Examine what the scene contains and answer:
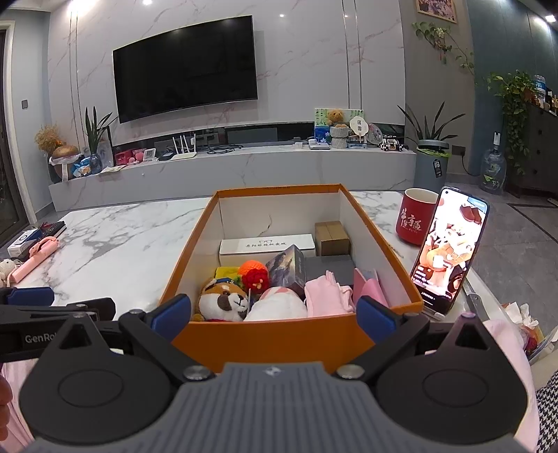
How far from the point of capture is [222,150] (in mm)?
1863

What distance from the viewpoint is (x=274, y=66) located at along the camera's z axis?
161.6 centimetres

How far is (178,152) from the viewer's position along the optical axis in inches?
75.49

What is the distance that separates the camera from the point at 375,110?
5.753 ft

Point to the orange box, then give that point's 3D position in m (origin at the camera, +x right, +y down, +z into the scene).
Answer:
(265,335), at (-0.007, 0.071, 0.176)

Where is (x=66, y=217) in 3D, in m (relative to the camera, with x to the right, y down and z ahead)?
(-0.747, -0.062, 0.712)

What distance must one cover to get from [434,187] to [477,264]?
0.74 metres

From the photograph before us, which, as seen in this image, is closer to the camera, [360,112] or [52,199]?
[360,112]

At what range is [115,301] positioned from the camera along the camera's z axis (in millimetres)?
348

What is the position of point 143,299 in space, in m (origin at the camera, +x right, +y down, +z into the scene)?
(-0.201, 0.099, 0.355)

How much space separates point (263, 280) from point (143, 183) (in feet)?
6.20

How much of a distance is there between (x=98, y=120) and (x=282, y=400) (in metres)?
2.56

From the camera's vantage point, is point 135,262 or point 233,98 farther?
point 233,98

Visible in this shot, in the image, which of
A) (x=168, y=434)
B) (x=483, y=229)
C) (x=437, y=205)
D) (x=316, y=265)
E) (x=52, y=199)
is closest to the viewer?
(x=168, y=434)

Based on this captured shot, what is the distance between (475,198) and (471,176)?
239.7cm

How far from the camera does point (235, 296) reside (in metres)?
0.28

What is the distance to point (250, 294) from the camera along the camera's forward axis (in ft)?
1.01

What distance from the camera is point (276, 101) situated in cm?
175.6
